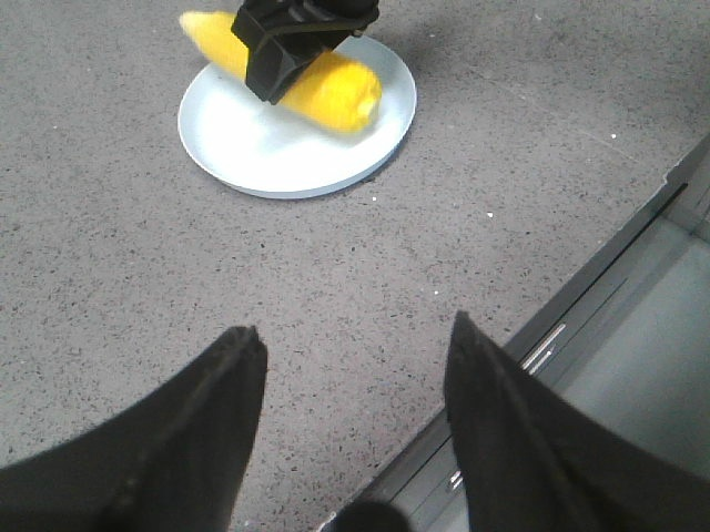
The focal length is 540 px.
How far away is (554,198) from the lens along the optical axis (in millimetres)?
371

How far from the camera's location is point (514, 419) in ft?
0.288

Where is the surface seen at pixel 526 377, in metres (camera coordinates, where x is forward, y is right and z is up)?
(0.096, 0.030, -0.024)

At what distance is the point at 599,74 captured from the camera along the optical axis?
0.439 meters

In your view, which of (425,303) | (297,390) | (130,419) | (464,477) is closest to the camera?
(130,419)

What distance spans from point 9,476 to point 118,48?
1.717 feet

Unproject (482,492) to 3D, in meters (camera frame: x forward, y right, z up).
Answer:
(0.100, 0.023, -0.046)

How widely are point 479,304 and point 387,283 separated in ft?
0.189

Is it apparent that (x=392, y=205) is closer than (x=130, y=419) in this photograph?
No

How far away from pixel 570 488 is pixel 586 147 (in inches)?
14.45

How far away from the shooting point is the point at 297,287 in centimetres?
34.6

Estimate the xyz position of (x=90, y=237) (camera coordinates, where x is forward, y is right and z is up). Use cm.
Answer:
(38.2, -18.5, 0.3)

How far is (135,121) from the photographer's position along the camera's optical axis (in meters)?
0.449

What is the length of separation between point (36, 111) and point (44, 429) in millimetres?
287

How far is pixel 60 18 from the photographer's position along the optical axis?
0.549 meters

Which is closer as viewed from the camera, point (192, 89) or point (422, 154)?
point (422, 154)

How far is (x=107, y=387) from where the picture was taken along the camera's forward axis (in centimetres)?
31.8

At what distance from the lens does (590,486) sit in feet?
0.220

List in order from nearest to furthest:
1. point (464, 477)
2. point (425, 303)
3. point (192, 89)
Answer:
1. point (464, 477)
2. point (425, 303)
3. point (192, 89)

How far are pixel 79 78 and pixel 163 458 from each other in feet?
1.647

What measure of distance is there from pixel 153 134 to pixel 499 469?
0.412 meters

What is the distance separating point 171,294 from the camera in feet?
1.151

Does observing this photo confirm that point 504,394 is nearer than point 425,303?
Yes
